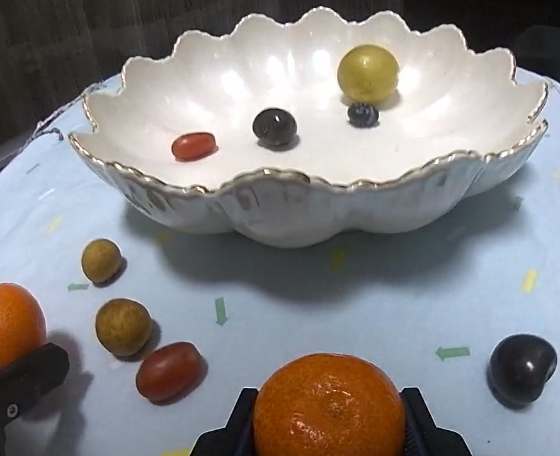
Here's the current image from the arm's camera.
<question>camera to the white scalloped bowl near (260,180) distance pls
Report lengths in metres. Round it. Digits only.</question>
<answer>0.12</answer>
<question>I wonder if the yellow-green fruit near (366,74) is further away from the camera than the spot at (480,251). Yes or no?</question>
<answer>Yes.</answer>
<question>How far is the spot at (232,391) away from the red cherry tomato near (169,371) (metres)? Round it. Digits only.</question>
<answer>0.03</answer>
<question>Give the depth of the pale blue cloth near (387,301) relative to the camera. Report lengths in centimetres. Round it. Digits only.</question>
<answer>17</answer>
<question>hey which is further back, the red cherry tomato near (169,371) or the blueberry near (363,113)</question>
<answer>blueberry</answer>
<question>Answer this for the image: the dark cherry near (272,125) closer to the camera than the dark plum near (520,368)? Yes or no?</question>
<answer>No.</answer>
